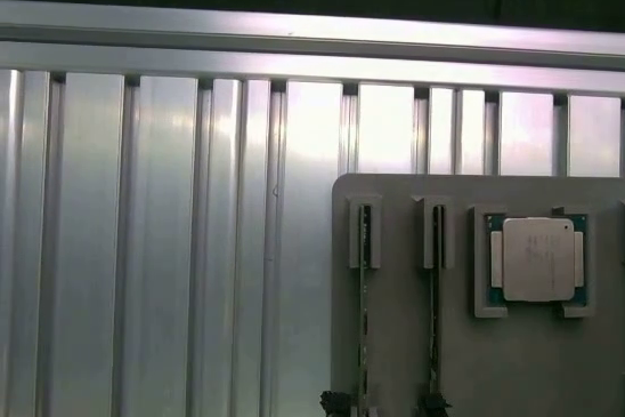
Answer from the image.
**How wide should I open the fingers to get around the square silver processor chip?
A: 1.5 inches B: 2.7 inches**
A: 1.5 inches

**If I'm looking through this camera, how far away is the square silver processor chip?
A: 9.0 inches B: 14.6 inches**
A: 9.0 inches

